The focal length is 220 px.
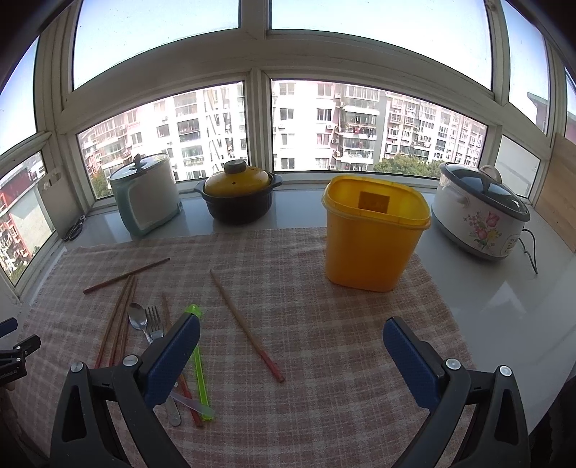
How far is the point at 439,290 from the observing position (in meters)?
0.314

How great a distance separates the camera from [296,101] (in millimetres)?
498

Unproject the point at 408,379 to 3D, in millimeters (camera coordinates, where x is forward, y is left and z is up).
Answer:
(73, -51, -55)

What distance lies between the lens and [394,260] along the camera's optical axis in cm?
27.0

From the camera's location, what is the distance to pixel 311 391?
21.4 cm

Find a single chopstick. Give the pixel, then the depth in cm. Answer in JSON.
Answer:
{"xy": [244, 325], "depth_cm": 28.0}

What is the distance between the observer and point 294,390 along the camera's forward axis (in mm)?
216

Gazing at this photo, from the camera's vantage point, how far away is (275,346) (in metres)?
0.260

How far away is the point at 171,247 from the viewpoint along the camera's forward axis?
1.346ft

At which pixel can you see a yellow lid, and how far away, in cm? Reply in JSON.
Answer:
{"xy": [237, 194], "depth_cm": 41.4}

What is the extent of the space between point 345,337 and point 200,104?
0.635 m

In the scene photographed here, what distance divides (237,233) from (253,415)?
337 millimetres

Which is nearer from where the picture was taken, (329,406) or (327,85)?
(329,406)

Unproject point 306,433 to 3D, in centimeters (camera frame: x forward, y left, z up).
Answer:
(17.4, -1.7, -19.4)

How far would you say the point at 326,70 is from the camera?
15.75 inches

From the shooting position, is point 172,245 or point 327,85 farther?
point 327,85

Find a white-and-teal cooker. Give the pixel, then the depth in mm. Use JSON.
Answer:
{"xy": [143, 198], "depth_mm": 399}

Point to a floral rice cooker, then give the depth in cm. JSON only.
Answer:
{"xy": [478, 215], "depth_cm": 32.1}

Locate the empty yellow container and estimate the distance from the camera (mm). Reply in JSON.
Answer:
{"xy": [374, 234], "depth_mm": 249}

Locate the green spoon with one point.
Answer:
(196,354)

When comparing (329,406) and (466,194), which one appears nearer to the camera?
(329,406)

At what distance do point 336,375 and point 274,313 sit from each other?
0.121 metres

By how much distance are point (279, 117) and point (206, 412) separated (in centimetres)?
64.4
